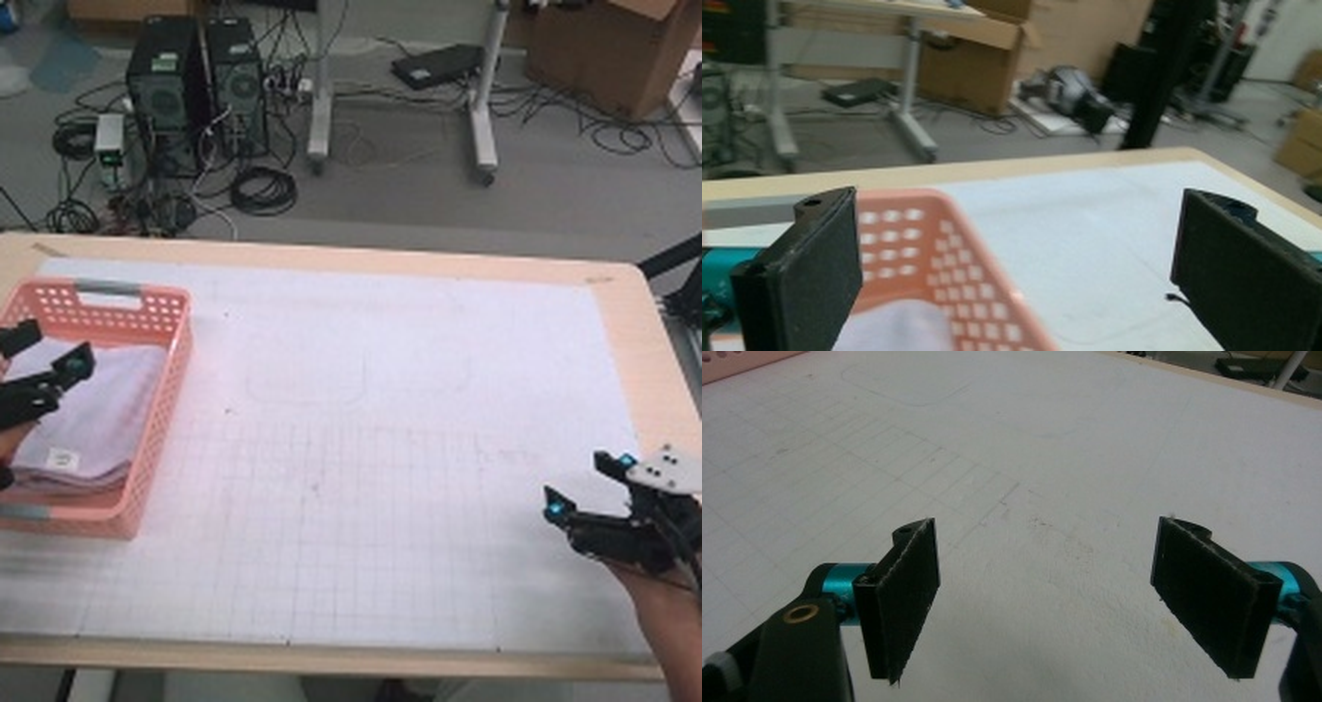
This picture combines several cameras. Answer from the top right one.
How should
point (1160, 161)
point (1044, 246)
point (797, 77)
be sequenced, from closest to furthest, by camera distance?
point (1044, 246) < point (1160, 161) < point (797, 77)

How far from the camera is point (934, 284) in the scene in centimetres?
29.4

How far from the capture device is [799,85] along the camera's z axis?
7.355 ft

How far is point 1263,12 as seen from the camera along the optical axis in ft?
12.304

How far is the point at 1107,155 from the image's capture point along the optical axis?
2.286 feet

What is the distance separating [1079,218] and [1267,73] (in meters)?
4.725

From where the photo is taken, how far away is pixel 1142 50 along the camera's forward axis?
121.07 inches

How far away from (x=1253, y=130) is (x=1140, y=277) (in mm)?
3478

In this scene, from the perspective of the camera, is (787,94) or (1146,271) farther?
(787,94)

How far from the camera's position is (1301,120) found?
9.208 ft

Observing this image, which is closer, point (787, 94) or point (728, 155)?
point (728, 155)

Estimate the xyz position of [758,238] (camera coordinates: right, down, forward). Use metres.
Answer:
(-0.202, 0.050, 0.324)

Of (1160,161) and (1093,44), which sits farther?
(1093,44)

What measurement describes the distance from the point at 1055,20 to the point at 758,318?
3138 millimetres

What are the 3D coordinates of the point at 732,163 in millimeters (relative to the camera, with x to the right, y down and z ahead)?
(-1013, -44, 1475)

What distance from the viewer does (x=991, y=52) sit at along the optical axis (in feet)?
7.627

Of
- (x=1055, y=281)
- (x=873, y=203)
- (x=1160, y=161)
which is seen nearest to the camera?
(x=873, y=203)

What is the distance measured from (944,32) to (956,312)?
2.174 meters

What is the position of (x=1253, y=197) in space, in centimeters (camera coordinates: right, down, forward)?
(34.4, 3.2, 64.3)

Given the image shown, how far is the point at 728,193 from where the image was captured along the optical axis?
368mm

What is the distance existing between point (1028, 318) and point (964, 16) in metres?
1.554

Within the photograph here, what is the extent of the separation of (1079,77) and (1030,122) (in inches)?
17.19

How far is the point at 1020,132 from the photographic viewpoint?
239.0cm
